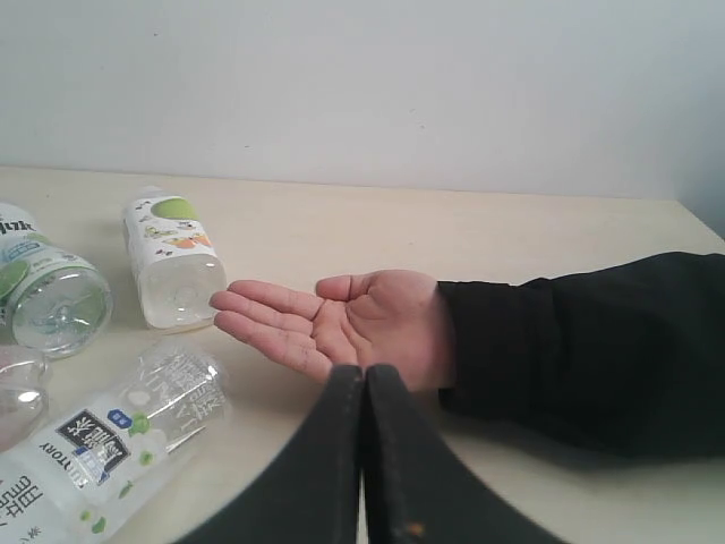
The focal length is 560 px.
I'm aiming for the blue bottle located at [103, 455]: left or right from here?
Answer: Left
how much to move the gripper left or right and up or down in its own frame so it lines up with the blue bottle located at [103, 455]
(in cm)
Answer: Left by 12.0 cm, then down by 11.1 cm
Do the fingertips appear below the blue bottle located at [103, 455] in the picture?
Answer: No
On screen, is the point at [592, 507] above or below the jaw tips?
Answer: Below
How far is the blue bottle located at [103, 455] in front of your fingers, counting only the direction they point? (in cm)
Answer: 11.6 cm
